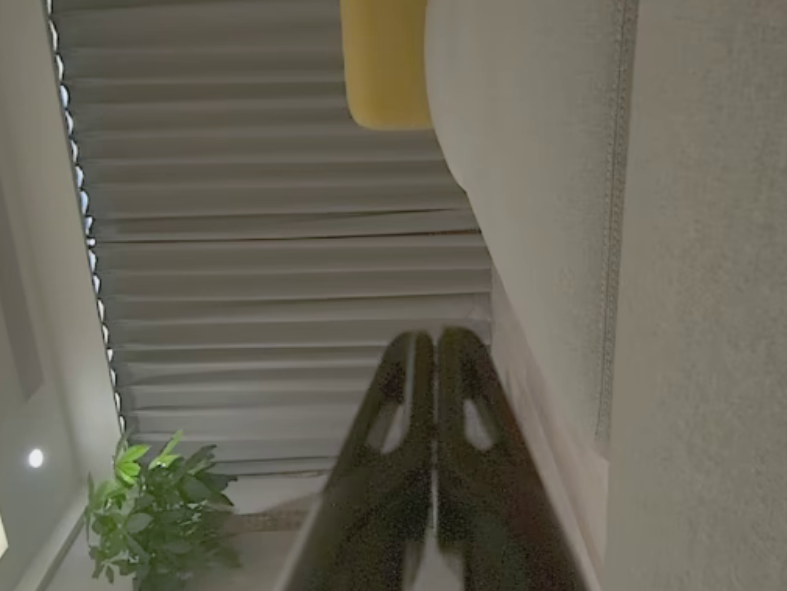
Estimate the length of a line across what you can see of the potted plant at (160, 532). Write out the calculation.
True size ≈ 61.6 cm
Edge pixels: (85, 537), (228, 528)
Size in the image = √((228 - 85)² + (537 - 528)²) = 143 px
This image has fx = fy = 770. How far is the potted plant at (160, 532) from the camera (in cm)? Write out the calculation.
Distance from the camera = focal length × true size / size in the image = 770 × 61.6 / 143 = 331.7 cm
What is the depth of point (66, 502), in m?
4.067
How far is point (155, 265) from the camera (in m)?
3.869
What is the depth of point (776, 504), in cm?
22.4
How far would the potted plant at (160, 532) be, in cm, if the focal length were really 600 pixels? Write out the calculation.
Distance from the camera = focal length × true size / size in the image = 600 × 61.6 / 143 = 258.5 cm
